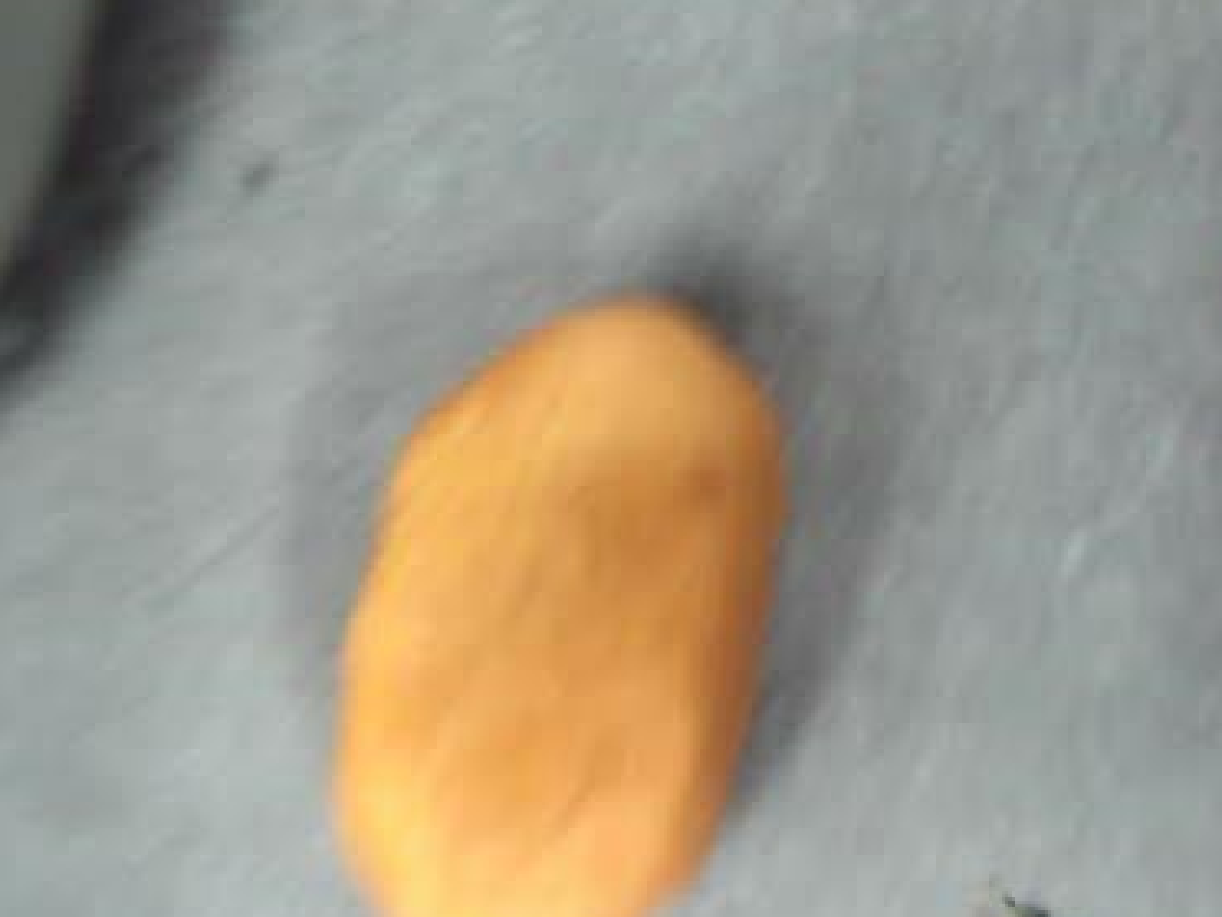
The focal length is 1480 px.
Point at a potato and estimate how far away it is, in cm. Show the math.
Location: (566, 639)
Endpoints: (353, 605), (758, 673)
Apparent size = √((758 - 353)² + (673 - 605)²) = 411 px
True size ≈ 5.7 cm
Distance from the camera = focal length × true size / apparent size = 1480 × 5.7 / 411 = 20.5 cm
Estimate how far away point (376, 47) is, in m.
0.26
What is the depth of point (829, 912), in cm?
23.0
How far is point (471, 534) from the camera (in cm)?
19.5
